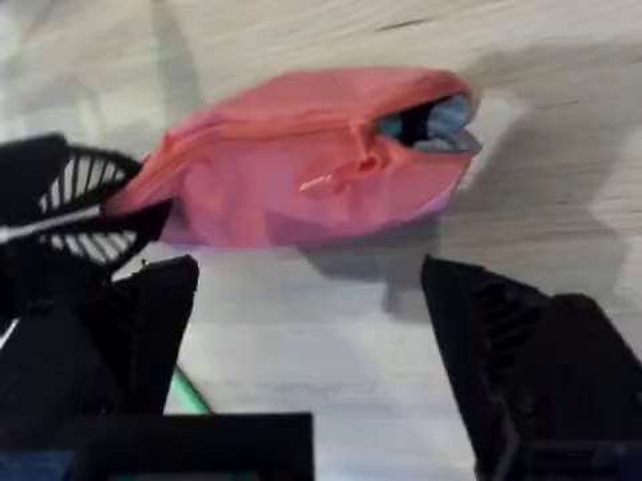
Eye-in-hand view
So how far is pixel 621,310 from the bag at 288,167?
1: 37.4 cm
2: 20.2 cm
2
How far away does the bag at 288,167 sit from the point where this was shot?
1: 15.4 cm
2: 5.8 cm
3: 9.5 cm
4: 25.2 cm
4
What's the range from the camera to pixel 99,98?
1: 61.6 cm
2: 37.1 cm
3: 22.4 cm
2
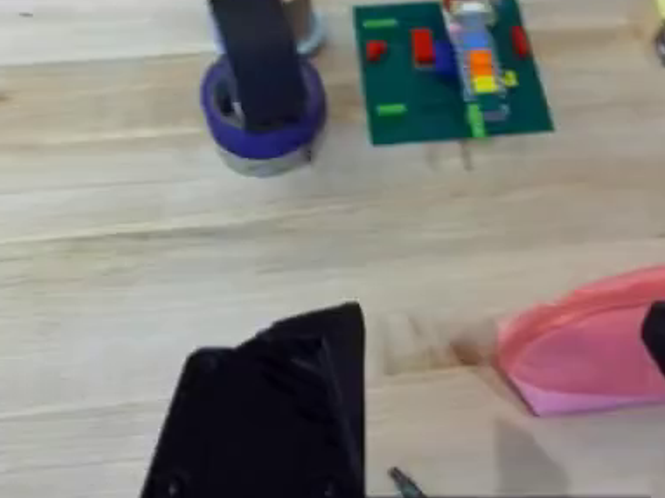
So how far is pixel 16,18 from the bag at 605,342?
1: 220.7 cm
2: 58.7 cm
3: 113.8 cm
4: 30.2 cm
2
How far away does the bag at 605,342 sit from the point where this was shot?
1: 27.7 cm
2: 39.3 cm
2
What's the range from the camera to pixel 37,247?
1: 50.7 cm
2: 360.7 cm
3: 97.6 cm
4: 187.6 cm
1
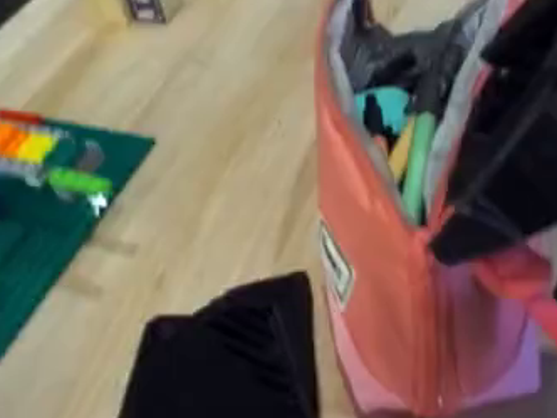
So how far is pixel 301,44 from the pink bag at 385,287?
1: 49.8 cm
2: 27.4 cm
2
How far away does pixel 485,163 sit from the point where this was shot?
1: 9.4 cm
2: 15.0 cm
2
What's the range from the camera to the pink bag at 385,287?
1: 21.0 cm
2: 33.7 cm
1
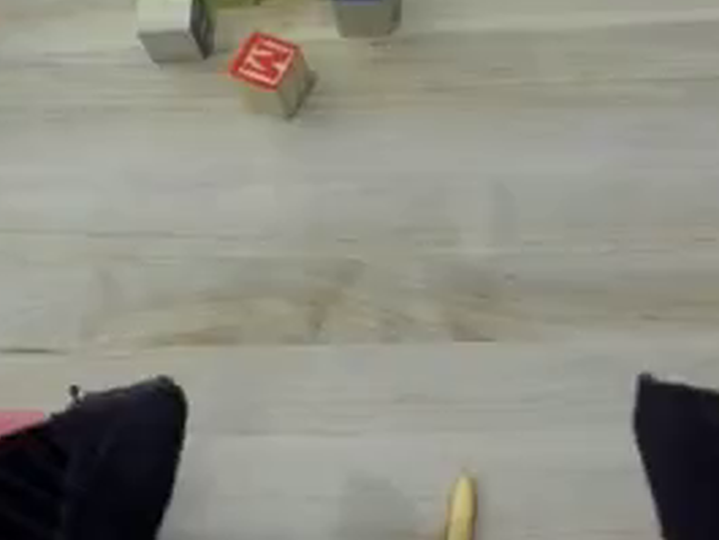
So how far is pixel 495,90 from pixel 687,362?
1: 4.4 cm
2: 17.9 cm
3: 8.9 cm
2
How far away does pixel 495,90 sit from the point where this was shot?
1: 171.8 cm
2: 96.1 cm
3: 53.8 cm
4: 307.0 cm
3
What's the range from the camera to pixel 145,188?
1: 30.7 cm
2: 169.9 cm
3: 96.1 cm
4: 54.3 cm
4
